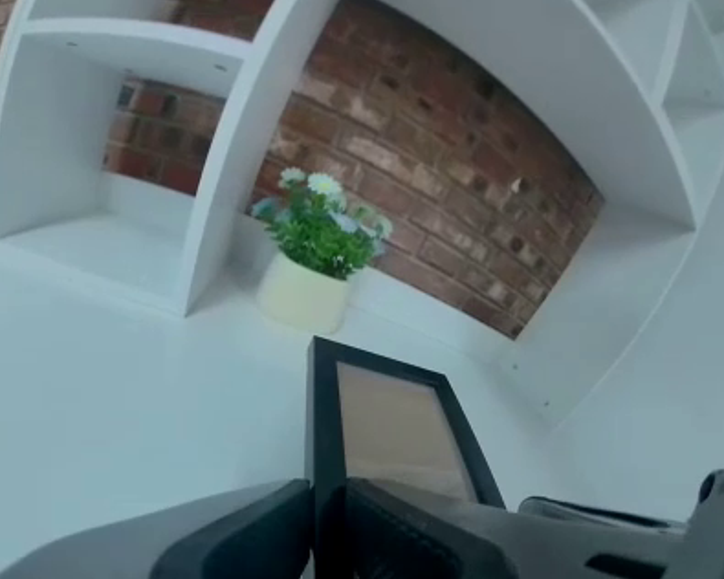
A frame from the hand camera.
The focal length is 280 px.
Give the 3D distance separating point <164, 345> and point <438, 539>. Use inches.
9.7

How far off is point <438, 539> from whoever took this picture? Use inches.
2.1

Depth estimate for point <164, 345>, please. Use inches.
7.9

Guess how far point <136, 345> is from the lens. Use inches.
7.2

Say the depth of point <136, 387>. Use inches.
6.0

